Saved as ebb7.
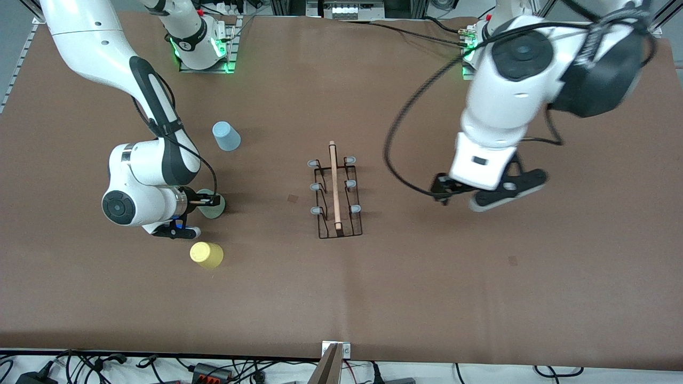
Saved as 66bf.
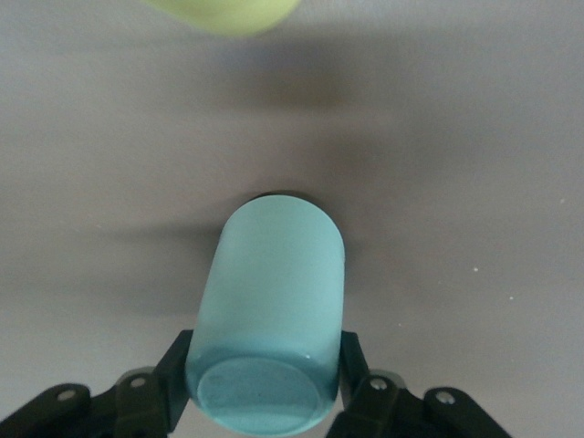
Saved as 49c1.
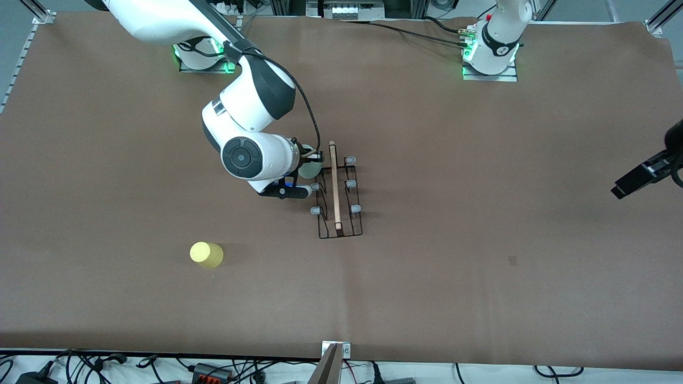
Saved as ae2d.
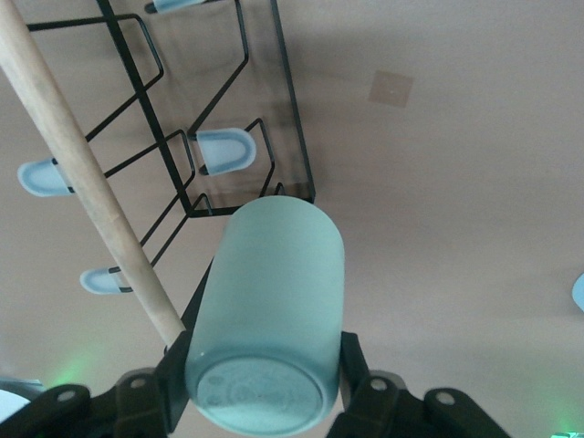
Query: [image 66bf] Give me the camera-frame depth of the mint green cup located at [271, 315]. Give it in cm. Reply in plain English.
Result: 13 centimetres, roughly.
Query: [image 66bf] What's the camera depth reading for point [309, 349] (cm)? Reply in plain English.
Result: Maybe 12 centimetres.
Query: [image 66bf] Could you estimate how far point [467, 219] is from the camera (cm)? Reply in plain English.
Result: About 19 centimetres from the camera.
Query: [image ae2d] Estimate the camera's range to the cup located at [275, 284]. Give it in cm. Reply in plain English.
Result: Its depth is about 14 centimetres.
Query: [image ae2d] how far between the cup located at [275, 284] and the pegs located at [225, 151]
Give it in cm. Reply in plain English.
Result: About 6 centimetres.
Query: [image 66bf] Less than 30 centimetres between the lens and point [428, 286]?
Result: Yep.
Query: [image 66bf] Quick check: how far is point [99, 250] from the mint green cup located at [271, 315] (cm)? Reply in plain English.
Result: Around 14 centimetres.
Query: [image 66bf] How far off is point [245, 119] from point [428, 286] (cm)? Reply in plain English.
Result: Close to 14 centimetres.
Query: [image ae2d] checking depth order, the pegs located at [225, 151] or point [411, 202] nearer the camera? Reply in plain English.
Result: The pegs located at [225, 151] are in front.
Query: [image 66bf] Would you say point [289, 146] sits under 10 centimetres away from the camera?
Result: Nope.
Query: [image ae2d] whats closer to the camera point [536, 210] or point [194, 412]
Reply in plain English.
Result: Pretty sure it's point [536, 210].
